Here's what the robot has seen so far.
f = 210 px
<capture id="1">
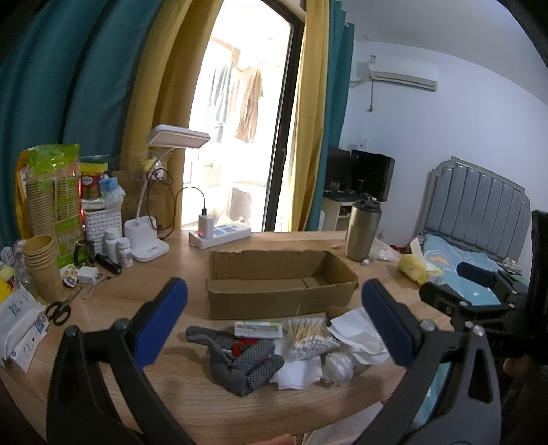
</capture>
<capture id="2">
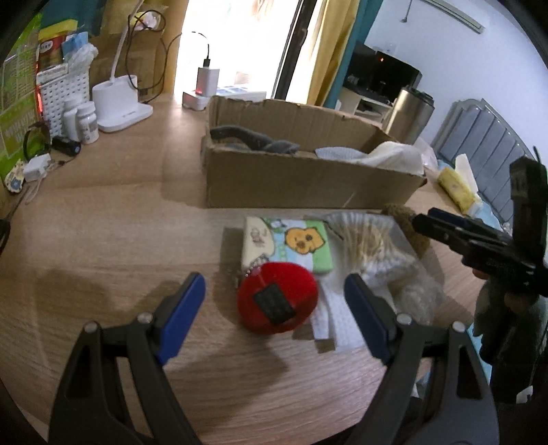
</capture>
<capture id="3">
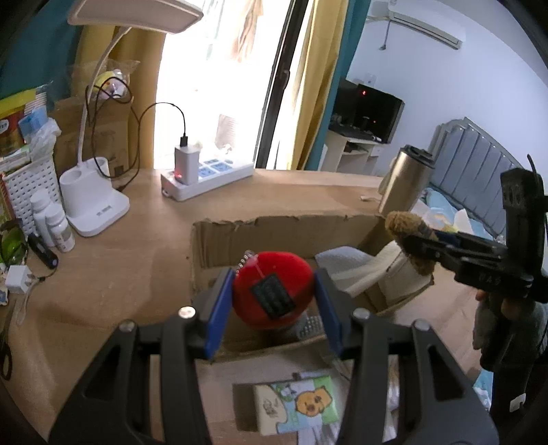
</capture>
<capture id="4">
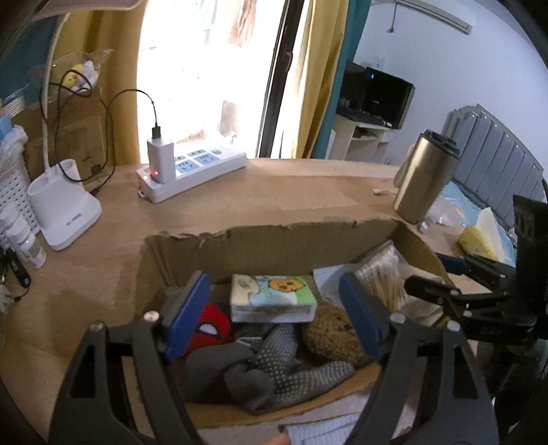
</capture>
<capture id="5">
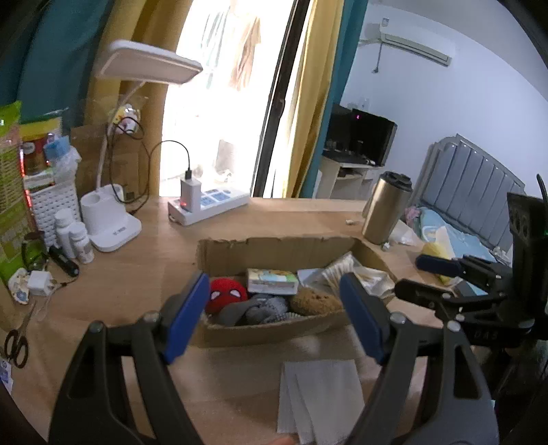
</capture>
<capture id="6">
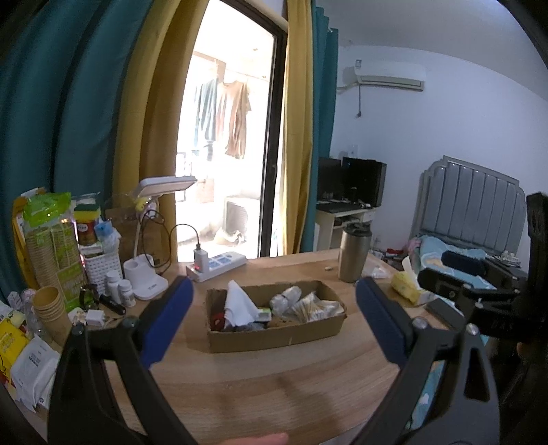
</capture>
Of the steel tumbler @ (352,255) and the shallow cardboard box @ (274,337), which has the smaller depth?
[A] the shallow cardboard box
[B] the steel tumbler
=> [A] the shallow cardboard box
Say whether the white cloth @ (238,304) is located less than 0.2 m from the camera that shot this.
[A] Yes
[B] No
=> [B] No
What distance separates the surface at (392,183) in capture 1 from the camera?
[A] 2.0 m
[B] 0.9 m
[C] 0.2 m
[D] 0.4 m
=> [A] 2.0 m
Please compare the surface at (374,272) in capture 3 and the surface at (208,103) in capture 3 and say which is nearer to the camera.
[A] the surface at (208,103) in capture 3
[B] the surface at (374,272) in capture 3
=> [B] the surface at (374,272) in capture 3
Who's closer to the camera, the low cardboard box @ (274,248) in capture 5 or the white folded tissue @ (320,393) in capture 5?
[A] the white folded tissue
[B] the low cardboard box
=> [A] the white folded tissue
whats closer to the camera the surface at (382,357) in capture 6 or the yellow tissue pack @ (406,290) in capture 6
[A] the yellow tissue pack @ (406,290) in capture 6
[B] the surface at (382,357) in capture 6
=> [B] the surface at (382,357) in capture 6
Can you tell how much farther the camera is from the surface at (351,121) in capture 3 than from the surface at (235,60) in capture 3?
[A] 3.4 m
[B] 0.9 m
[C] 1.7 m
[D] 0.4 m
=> [D] 0.4 m
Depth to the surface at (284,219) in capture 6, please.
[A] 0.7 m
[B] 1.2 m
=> [B] 1.2 m
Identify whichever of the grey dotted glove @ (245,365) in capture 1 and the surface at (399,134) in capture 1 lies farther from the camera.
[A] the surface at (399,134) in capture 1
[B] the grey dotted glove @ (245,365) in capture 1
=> [A] the surface at (399,134) in capture 1
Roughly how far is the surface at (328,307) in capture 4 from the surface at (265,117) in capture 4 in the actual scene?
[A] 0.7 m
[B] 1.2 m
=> [B] 1.2 m
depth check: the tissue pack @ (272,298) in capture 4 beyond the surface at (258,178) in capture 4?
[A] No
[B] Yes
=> [A] No
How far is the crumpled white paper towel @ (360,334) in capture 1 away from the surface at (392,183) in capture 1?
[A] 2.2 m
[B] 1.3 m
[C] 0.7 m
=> [A] 2.2 m
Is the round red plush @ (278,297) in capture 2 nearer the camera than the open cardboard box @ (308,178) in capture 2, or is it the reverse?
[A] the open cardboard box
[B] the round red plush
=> [B] the round red plush
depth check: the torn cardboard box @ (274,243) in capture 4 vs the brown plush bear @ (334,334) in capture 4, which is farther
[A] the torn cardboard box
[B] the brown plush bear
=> [A] the torn cardboard box
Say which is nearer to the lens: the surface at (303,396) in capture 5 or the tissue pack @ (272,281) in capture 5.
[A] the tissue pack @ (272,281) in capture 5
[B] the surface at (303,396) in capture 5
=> [B] the surface at (303,396) in capture 5
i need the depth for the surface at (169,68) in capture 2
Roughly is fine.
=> 0.4 m
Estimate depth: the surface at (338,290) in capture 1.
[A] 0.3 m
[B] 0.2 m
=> [A] 0.3 m
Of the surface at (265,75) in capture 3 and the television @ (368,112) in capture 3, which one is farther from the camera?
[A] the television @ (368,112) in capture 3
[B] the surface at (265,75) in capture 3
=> [A] the television @ (368,112) in capture 3
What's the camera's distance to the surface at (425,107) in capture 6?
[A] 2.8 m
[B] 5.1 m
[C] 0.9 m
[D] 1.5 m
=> [D] 1.5 m
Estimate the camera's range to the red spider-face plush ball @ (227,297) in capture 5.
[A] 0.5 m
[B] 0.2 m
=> [B] 0.2 m
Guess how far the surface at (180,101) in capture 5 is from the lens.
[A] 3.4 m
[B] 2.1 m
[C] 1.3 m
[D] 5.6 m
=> [C] 1.3 m
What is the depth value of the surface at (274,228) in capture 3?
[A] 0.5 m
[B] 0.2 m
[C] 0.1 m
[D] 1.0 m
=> [B] 0.2 m
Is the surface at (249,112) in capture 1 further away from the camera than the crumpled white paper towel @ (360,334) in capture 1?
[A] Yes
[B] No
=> [A] Yes
